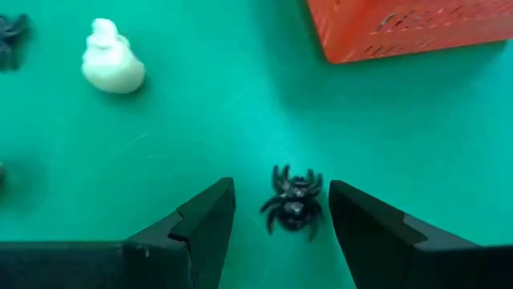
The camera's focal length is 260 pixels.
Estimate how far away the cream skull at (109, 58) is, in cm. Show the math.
Physical size ~ 2.3 cm
Edge pixels: (86, 78), (128, 44)
Size in the image = sqrt((128 - 86)**2 + (78 - 44)**2) = 54 px
Depth = focal length * physical size / size in the image = 260 * 2.3 / 54 = 11.1 cm
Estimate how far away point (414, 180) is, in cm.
12.6
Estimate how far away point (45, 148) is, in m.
0.111
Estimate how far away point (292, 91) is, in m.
0.132
